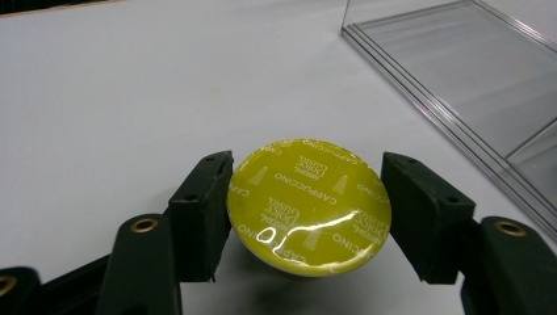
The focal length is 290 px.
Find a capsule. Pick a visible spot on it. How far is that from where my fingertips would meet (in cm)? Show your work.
Where the fingertips would meet: pixel (302, 176), depth: about 11.4 cm
Capsule: pixel (309, 208), depth: about 9.1 cm
Forward = object depth - fingertip depth = 9.1 - 11.4 = -2.3 cm
Right of the fingertips: about 0.0 cm
Down from the fingertips: about 0.9 cm
Straight-line distance = sqrt(forward^2 + right^2 + down^2) = sqrt((-2.3)^2 + 0.0^2 + 0.9^2) = 2.5 cm
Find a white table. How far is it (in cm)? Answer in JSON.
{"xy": [132, 99], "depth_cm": 21.7}
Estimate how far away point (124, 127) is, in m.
0.20
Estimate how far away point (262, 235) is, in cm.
8.6
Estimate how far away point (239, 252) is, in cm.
15.2
